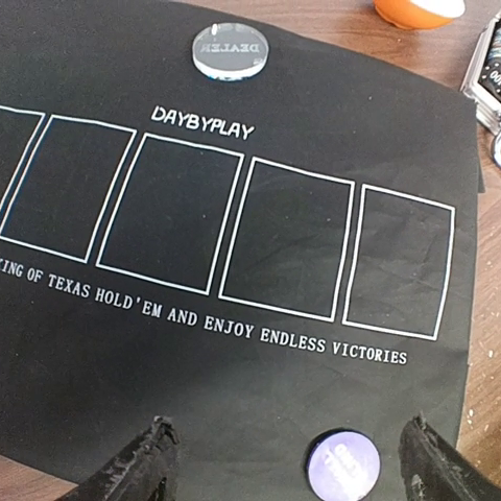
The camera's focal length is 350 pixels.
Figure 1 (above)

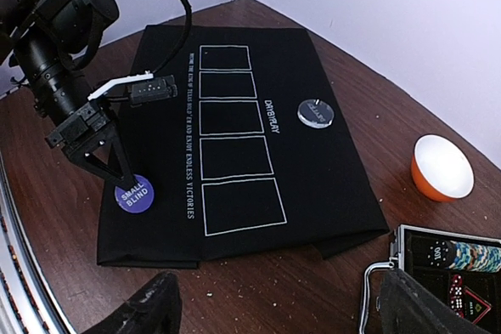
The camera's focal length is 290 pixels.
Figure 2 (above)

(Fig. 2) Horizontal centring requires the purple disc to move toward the right.
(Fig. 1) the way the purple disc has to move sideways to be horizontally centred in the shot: left.
